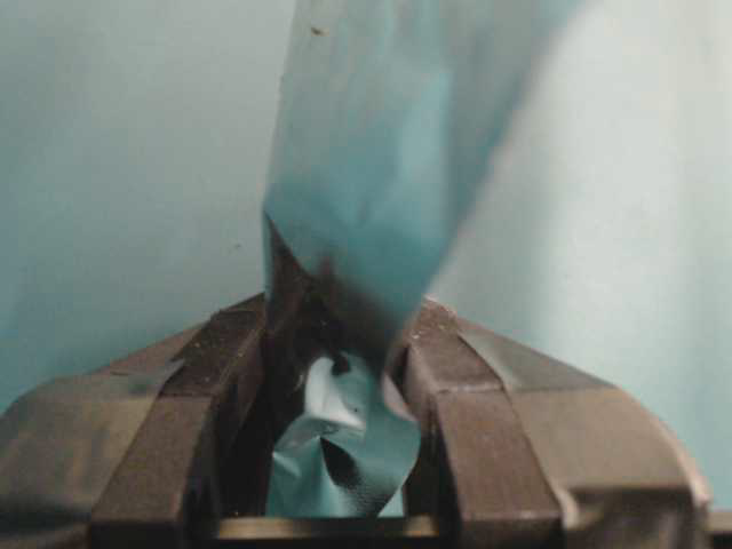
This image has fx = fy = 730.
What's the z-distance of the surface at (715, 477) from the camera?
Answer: About 18.6 cm from the camera.
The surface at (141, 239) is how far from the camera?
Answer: That's 18.5 cm.
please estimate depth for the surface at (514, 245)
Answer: Depth: 20.6 cm.
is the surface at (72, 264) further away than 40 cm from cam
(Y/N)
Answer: N
